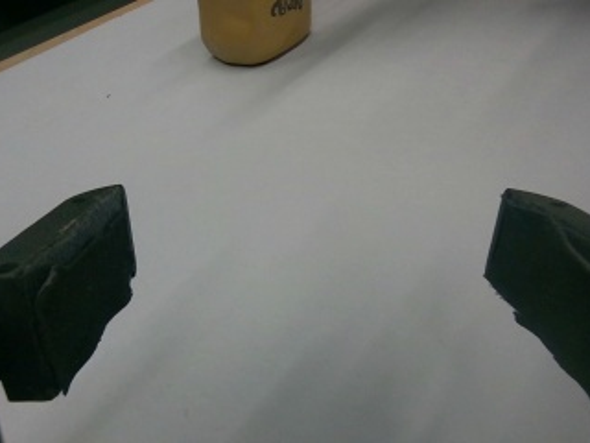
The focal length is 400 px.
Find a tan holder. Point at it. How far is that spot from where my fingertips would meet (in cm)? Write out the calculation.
Where the fingertips would meet: at (317, 228), depth ~ 11.2 cm
Tan holder: at (255, 34), depth ~ 26.5 cm
Ahead = object depth - fingertip depth = 26.5 - 11.2 = 15.3 cm
Right of the fingertips ~ -2.8 cm
Down from the fingertips ~ -12.7 cm
Straight-line distance = sqrt(ahead**2 + right**2 + down**2) = sqrt(15.3**2 + (-2.8)**2 + (-12.7)**2) = 20.1 cm
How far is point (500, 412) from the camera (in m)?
0.113
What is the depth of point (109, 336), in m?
0.149
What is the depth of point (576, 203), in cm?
16.0
